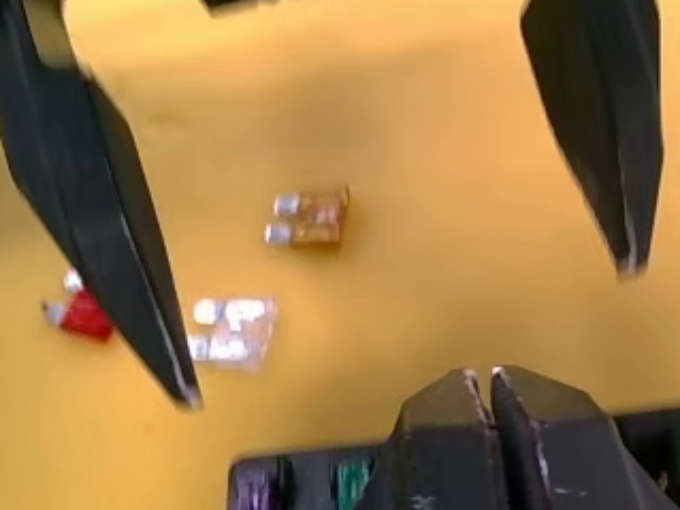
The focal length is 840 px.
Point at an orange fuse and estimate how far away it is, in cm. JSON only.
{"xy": [310, 216], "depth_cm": 19.5}
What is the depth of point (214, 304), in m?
0.18
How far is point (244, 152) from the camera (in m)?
0.21
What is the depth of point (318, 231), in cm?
19.2
